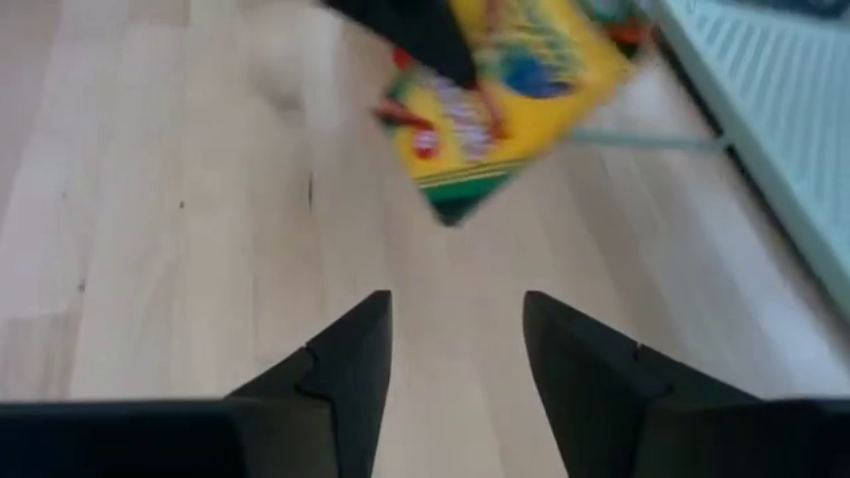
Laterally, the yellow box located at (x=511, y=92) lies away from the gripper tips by 0.9 inches to the right.
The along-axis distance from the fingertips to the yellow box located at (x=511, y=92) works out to 3.1 inches.
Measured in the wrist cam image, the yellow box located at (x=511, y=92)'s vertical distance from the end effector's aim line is 2.0 inches up.
